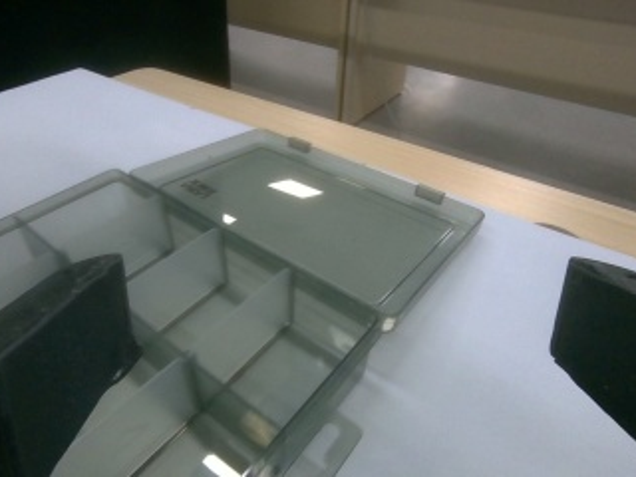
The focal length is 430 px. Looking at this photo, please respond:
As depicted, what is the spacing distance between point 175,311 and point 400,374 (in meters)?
0.12

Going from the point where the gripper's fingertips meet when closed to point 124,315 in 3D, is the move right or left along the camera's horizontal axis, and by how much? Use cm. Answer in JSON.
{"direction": "left", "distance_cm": 4.2}

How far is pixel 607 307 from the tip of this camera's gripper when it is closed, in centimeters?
5.9

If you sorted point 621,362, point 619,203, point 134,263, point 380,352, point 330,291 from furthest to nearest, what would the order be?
point 619,203 > point 134,263 > point 380,352 > point 330,291 > point 621,362

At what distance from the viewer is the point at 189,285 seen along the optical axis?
224 mm

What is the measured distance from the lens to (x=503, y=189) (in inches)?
14.98

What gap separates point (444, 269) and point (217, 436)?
0.16 m

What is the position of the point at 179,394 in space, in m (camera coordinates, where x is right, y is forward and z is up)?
(-0.056, 0.171, -0.063)

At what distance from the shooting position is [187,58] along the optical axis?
4.102 feet

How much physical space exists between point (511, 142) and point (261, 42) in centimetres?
168.6

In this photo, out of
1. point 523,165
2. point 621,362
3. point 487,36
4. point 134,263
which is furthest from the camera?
point 523,165

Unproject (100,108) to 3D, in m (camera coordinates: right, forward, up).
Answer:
(-0.221, 0.428, 0.132)

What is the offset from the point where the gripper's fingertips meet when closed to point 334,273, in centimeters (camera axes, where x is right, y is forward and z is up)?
(0.6, 14.9, -1.4)

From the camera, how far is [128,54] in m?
1.07

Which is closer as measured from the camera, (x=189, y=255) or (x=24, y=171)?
(x=189, y=255)

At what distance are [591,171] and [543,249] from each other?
66.66 inches

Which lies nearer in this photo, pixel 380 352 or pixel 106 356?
pixel 106 356

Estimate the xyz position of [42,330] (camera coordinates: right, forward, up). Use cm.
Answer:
(-4.0, 6.1, -1.3)

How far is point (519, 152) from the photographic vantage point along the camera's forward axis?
1.79m

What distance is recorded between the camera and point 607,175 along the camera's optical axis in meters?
1.68

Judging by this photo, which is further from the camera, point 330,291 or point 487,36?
point 487,36

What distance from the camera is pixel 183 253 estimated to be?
0.21 meters

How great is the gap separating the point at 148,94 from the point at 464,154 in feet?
5.00

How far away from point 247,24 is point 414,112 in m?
0.84

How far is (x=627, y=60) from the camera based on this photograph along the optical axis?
1.25 m

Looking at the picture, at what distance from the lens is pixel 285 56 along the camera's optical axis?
2552 millimetres

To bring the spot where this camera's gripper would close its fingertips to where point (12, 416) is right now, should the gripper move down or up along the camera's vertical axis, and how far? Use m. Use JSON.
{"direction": "down", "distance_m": 0.017}
